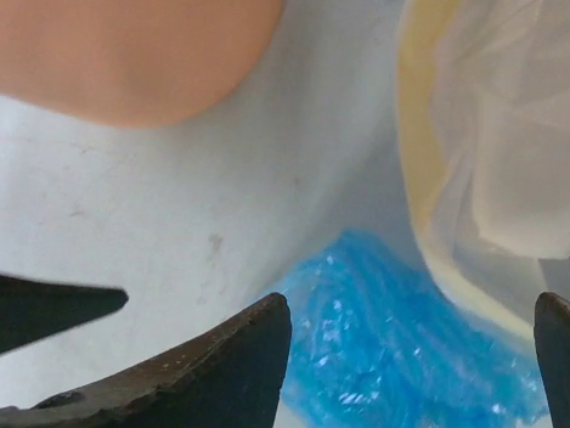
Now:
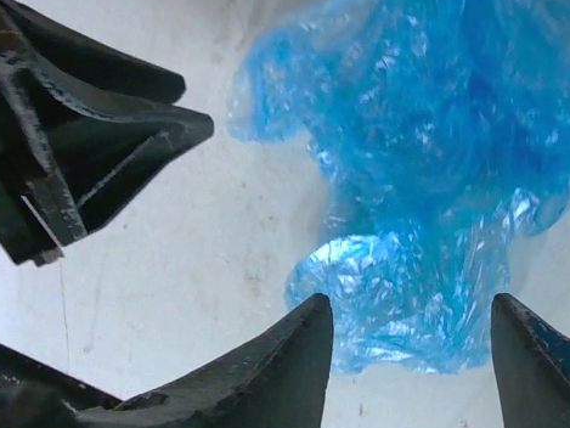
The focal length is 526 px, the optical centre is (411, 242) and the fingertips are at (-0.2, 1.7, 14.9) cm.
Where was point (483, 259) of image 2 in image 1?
out of view
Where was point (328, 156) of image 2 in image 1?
[309, 414]
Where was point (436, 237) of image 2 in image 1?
out of view
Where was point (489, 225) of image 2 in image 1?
out of view
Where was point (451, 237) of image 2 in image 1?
out of view
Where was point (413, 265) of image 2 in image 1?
out of view
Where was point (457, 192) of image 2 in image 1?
out of view
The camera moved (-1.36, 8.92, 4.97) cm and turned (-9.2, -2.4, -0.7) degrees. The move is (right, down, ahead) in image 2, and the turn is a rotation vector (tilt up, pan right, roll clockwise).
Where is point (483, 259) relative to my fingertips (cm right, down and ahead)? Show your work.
Same point in image 1: out of view, so can't triangulate
Depth by eye ≈ 23.8 cm
Right of the camera = (x - centre x) * depth / focal length = (483 - 411) * 23.8 / 526 = 3.3 cm
Down from the camera = (y - centre y) * depth / focal length = (259 - 242) * 23.8 / 526 = 0.8 cm
Offset = (right, down, depth) - fingertips = (3.3, 0.8, 23.8) - (-0.2, 1.7, 14.9) = (3.5, -0.9, 8.9) cm
Between the fingers? no
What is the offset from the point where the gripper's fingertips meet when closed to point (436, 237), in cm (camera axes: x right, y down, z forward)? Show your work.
Same point in image 1: out of view, so can't triangulate
Depth by eye ≈ 24.2 cm
Right of the camera = (x - centre x) * depth / focal length = (436 - 411) * 24.2 / 526 = 1.2 cm
Down from the camera = (y - centre y) * depth / focal length = (237 - 242) * 24.2 / 526 = -0.2 cm
Offset = (right, down, depth) - fingertips = (1.2, -0.2, 24.2) - (-0.2, 1.7, 14.9) = (1.4, -1.9, 9.3) cm
Between the fingers? no
